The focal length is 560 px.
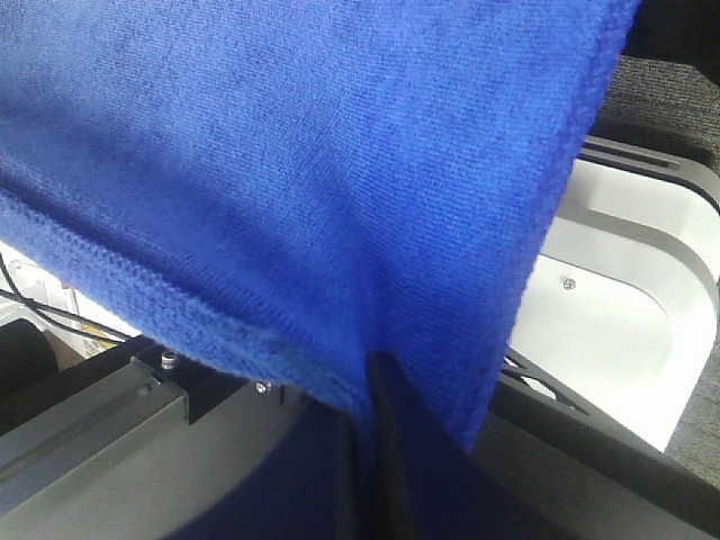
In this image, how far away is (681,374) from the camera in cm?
42.7

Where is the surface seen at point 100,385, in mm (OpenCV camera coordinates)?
(-141, 73, 308)

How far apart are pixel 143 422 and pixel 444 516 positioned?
0.26 metres

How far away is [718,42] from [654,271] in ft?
0.88

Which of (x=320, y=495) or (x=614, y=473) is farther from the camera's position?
(x=614, y=473)

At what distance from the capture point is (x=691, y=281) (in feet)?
1.38

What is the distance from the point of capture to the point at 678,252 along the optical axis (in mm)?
431

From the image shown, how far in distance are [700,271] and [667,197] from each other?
0.205 ft

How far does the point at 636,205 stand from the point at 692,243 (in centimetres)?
5.1

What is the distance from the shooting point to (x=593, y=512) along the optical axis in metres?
0.27

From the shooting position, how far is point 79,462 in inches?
10.35

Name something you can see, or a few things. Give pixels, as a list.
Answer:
- towel (281,158)

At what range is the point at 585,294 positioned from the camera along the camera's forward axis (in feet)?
1.44

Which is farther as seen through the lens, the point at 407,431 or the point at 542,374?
the point at 542,374

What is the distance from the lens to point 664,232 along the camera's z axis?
45.1 centimetres

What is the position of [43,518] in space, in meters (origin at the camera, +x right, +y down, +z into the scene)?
(-0.137, 0.116, 0.246)

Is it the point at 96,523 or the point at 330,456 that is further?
the point at 96,523

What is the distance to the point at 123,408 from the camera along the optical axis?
0.29 m
